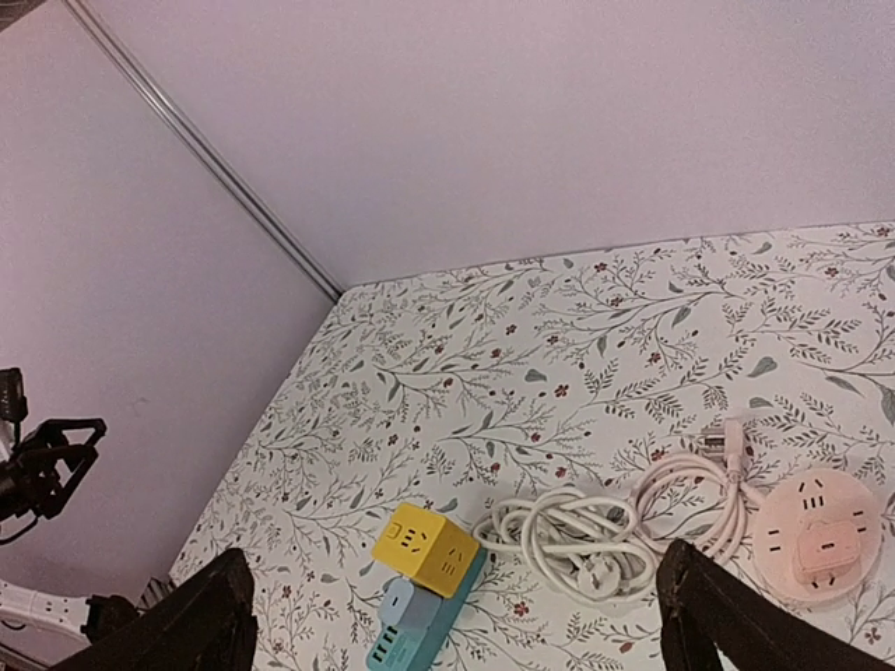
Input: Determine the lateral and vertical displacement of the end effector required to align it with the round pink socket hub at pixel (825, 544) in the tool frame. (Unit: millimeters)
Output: You'd move 226 millimeters right and 116 millimeters down.
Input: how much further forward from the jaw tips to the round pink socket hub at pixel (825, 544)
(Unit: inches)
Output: Something like 2.8 inches.
